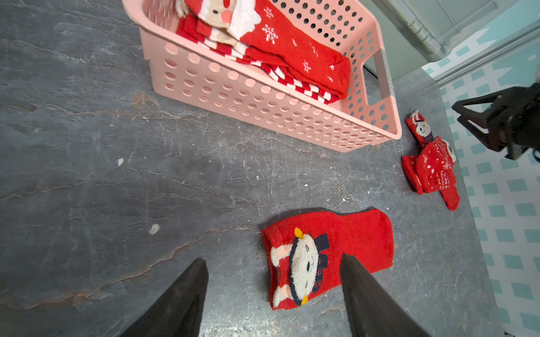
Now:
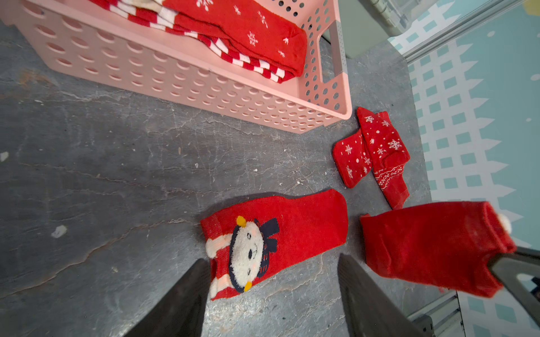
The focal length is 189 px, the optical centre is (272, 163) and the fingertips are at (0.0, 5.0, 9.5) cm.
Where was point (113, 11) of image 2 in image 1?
[202, 47]
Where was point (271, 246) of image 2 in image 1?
[323, 261]
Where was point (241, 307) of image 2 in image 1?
[296, 321]
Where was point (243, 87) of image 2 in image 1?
[310, 108]
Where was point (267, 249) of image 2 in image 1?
[320, 264]
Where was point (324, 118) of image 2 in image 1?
[374, 137]
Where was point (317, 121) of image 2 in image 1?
[366, 140]
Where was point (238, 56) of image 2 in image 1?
[292, 81]
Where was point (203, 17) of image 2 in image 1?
[270, 49]
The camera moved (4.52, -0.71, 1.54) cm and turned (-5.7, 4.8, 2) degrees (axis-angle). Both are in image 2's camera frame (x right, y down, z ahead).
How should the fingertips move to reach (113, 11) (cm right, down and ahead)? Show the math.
Same point in image 1: (202, 47)
Lens distortion: small
Corrected for the turn = (202, 47) rotated by (5.7, -4.8, -2) degrees = (173, 17)
Disparity in x = 173 - 113 = 60 px
Pixels from centre = 173 - 272 = -99 px
Depth = (focal length × move right - pixels from centre × move ahead) / disparity = (189 × 4.52 - (-99) × 1.54) / 60 = (854.28 - (-152.46)) / 60 = 1006.74 / 60 = 16.8 cm
Right of the camera ≈ -14.2 cm
Down from the camera ≈ -12.7 cm
From the fingertips = (right, down, depth) - fingertips = (-14.2, -12.7, 16.8) - (0.0, 5.0, 9.5) = (-14.2, -17.7, 7.3) cm
Would the fingertips close on that exact spot? no
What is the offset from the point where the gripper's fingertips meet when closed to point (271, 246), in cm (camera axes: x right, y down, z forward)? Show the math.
Same point in image 1: (323, 261)
Lens distortion: small
Corrected for the turn = (323, 261) rotated by (5.7, -4.8, -2) degrees = (307, 235)
Disparity in x = 307 - 271 = 36 px
Pixels from centre = 307 - 272 = 35 px
Depth = (focal length × move right - pixels from centre × move ahead) / disparity = (189 × 4.52 - 35 × 1.54) / 36 = (854.28 - 53.9) / 36 = 800.38 / 36 = 22.2 cm
Right of the camera ≈ -0.1 cm
Down from the camera ≈ 9.1 cm
From the fingertips = (right, down, depth) - fingertips = (-0.1, 9.1, 22.2) - (0.0, 5.0, 9.5) = (-0.1, 4.1, 12.7) cm
Would the fingertips close on that exact spot? no
